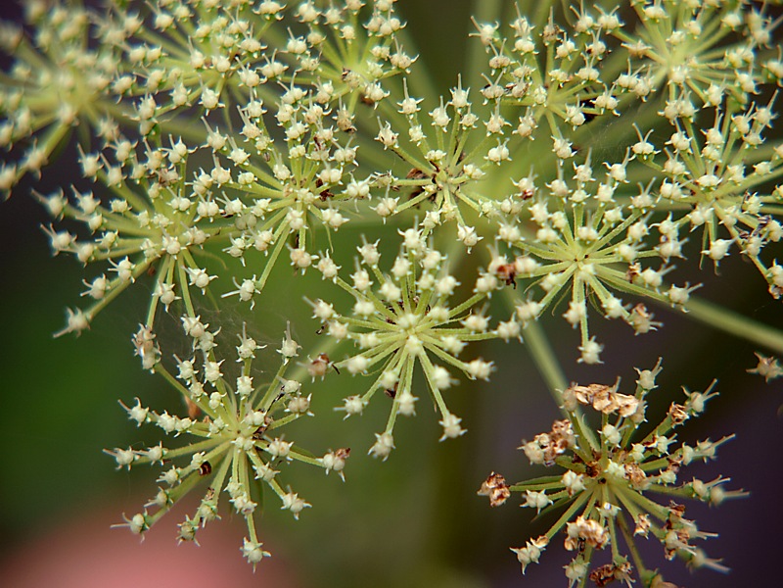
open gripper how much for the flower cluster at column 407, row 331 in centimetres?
2.0 cm.
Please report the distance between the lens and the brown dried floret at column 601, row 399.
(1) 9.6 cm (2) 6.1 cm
1
